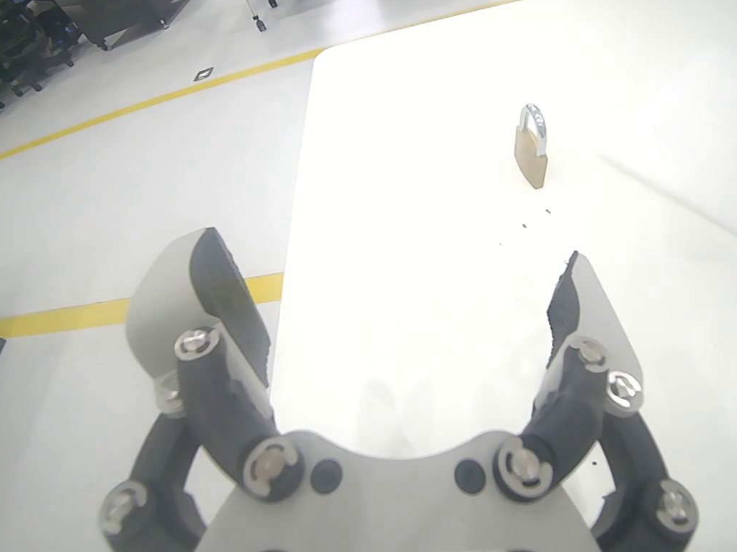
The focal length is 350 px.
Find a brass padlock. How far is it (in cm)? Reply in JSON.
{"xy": [529, 146], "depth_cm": 26.6}
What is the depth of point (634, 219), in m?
0.253
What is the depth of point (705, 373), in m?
0.194
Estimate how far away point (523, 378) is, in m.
0.215
